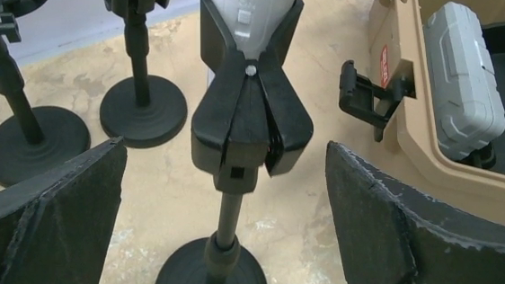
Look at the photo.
If I push the case at (466, 102) from its left side, will it move away from the centre or toward the centre of the photo?
=> away from the centre
For someone standing in front of the camera and facing it, is the stand at (144, 106) to their left or right?
=> right
